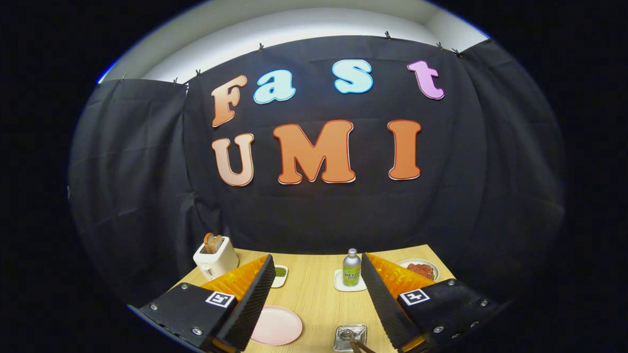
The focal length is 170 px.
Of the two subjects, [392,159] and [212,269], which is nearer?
[212,269]

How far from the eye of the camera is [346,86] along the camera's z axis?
2.135ft

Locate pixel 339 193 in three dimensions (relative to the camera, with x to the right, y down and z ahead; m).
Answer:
(0.114, 0.086, 0.761)

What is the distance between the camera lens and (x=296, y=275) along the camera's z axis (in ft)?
1.93

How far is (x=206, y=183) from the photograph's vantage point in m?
0.92

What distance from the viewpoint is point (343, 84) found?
651 millimetres

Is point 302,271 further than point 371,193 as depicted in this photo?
No

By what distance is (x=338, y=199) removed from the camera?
2.516 ft

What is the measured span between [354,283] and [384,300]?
0.54m

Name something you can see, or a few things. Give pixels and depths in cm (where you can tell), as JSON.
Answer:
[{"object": "metal bottle", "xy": [351, 267], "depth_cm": 45.9}, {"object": "small wire cutlery holder", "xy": [350, 338]}, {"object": "wooden table", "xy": [318, 301], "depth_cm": 43.4}, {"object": "white toaster", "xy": [216, 258], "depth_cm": 48.5}, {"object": "round pink plate", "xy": [276, 325]}]

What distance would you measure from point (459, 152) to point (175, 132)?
1688 millimetres

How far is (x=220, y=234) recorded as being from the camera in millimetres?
986

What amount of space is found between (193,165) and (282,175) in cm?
63.3

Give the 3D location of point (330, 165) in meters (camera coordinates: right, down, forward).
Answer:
(0.071, -0.052, 0.739)

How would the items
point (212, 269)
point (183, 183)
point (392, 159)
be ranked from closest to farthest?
1. point (212, 269)
2. point (392, 159)
3. point (183, 183)

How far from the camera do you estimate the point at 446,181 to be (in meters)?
0.66

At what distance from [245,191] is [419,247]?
3.103 feet

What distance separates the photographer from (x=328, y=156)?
733mm
